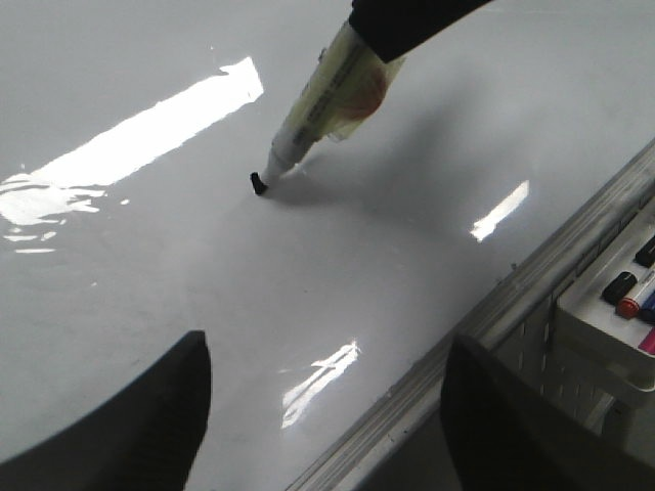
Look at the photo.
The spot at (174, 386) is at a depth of 8.8 centimeters.
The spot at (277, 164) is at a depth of 22.9 centimeters.
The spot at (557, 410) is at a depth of 8.4 centimeters.
